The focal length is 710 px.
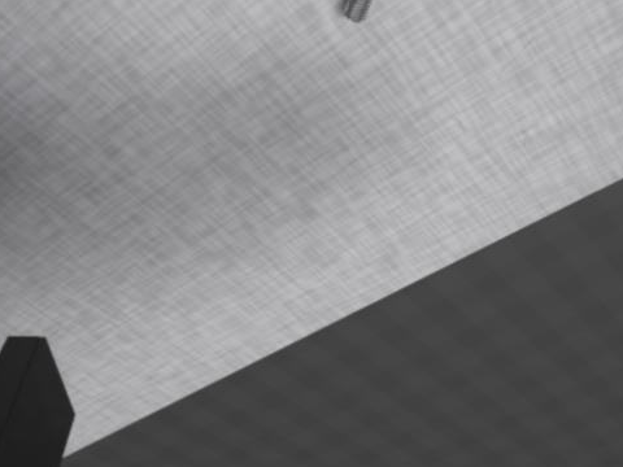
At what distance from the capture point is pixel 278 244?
0.25 meters

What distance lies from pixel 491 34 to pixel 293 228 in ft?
0.30

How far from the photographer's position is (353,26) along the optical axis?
19.2cm

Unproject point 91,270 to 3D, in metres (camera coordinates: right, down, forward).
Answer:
(-0.078, 0.013, 0.254)

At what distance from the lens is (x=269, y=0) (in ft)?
0.61

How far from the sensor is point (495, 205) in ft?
0.78

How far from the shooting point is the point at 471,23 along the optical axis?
19.2cm

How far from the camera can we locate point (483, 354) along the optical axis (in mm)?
293

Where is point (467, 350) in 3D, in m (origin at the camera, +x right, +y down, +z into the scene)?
(0.064, 0.048, 0.291)

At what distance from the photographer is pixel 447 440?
0.34 meters

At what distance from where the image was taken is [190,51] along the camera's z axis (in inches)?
7.70

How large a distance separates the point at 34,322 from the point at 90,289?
0.03 m

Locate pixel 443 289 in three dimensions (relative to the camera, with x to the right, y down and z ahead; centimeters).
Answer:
(4.9, 2.1, 26.6)

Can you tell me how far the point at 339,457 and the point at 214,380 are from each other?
0.08 metres

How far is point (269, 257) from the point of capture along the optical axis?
0.25m
